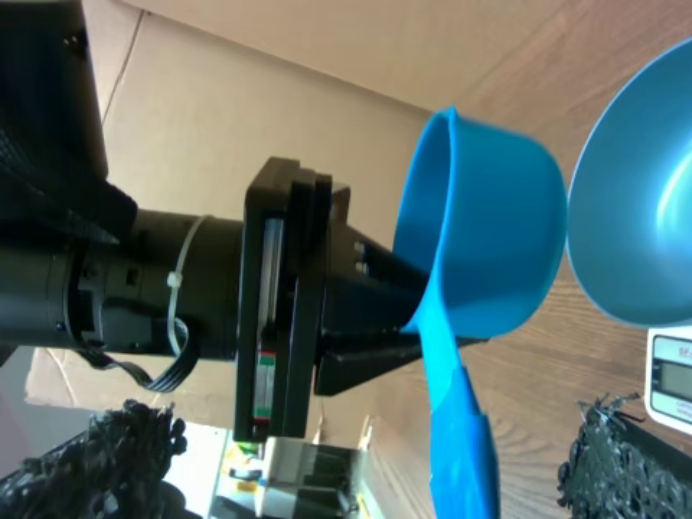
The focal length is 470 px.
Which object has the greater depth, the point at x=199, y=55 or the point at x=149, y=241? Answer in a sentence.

That's the point at x=199, y=55.

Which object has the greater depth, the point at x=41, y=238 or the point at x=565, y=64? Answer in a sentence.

That's the point at x=565, y=64.

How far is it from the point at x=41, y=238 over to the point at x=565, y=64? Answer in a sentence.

That's roughly 580 mm.

